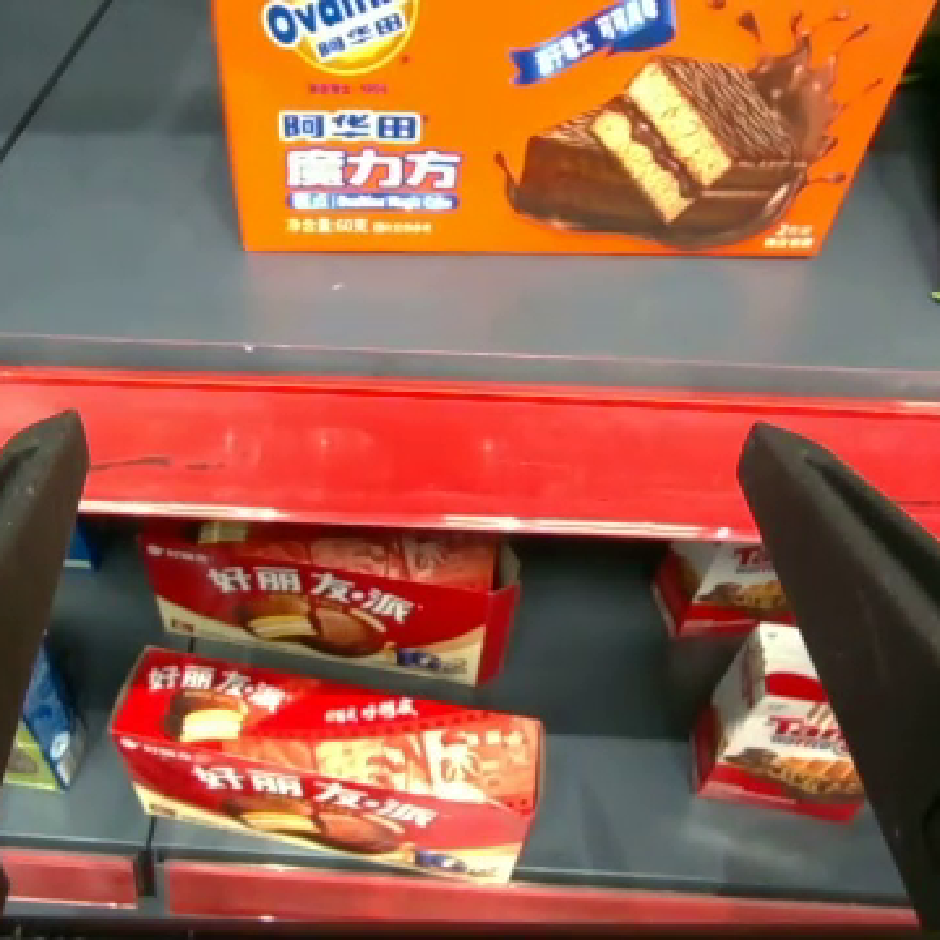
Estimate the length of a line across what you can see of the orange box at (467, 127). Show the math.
Actual size ≈ 17.8 cm
Endpoints: (228, 127), (876, 127)
Size in pixels = 876 - 228 = 648 px
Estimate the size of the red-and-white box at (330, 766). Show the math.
Actual size ≈ 24.4 cm
Endpoints: (112, 725), (535, 806)
Size in pixels = √((535 - 112)² + (806 - 725)²) = 431 px
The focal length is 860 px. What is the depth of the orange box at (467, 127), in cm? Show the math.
Distance = focal length · actual size / size in pixels = 860 · 17.8 / 648 = 23.6 cm
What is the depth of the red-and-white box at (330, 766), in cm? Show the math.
Distance = focal length · actual size / size in pixels = 860 · 24.4 / 431 = 48.7 cm
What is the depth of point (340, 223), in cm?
25.9
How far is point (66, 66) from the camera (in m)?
0.362
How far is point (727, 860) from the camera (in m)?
0.550
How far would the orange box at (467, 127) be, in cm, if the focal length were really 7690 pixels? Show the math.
Distance = focal length · actual size / size in pixels = 7690 · 17.8 / 648 = 211.2 cm
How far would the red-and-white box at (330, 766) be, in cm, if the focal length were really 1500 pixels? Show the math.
Distance = focal length · actual size / size in pixels = 1500 · 24.4 / 431 = 84.9 cm
